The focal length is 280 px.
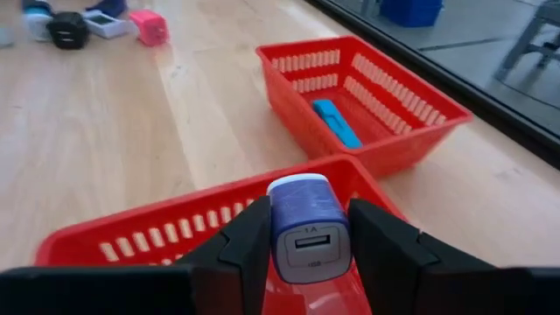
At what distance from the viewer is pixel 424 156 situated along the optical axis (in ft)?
0.753

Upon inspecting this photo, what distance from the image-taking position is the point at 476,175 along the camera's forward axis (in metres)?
0.238

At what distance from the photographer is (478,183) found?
231mm

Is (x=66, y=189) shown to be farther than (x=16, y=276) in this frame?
Yes

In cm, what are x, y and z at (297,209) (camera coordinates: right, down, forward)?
(0.5, 1.7, 9.8)

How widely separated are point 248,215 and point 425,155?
0.631 feet

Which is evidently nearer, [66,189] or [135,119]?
[66,189]

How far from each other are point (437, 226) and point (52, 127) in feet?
1.064

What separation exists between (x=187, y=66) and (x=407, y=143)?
267mm

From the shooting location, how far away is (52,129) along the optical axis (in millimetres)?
246

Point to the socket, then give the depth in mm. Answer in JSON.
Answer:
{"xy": [308, 248], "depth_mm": 96}

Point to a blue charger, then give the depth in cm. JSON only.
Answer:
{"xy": [305, 224], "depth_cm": 9.3}

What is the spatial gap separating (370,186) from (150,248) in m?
0.115

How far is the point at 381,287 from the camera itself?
0.250ft

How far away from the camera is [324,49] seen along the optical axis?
0.285m

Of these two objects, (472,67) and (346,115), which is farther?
(472,67)

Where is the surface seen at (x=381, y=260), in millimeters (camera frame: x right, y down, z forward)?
(27, 27, 76)

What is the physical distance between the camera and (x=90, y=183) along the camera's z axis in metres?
0.206

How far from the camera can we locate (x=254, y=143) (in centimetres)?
24.8
